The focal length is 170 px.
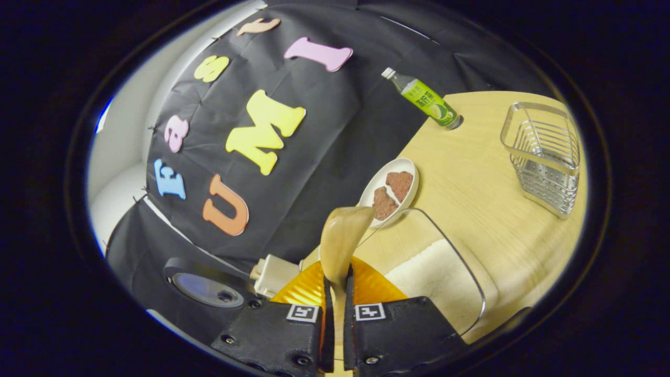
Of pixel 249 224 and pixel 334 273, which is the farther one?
pixel 249 224

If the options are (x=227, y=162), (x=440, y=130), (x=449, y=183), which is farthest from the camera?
(x=227, y=162)

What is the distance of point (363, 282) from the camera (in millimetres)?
94

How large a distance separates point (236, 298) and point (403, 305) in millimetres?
390

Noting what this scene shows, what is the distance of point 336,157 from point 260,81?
56.1 cm

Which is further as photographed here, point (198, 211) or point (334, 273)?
point (198, 211)

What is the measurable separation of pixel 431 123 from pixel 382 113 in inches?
9.34

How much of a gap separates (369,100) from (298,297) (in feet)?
2.353

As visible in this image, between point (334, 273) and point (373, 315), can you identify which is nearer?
point (373, 315)

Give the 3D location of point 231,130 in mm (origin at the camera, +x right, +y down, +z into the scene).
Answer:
(-498, -335, 640)

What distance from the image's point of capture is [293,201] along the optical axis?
73.3 cm

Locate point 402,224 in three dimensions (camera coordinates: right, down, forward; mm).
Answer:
(140, 79, 327)

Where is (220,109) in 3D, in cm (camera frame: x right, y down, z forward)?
(-57.4, -46.6, 59.3)

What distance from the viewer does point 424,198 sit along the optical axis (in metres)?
0.312

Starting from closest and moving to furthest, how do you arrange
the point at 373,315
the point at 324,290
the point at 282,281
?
the point at 373,315, the point at 324,290, the point at 282,281

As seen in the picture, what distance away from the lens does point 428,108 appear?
0.298 metres

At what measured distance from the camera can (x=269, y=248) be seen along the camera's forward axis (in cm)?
79.7

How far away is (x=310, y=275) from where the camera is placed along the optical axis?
0.105 metres

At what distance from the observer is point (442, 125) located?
32.6cm

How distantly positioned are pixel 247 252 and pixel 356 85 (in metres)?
1.090

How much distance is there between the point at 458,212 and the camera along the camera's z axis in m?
0.218

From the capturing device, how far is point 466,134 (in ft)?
0.869

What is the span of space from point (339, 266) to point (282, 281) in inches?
20.96
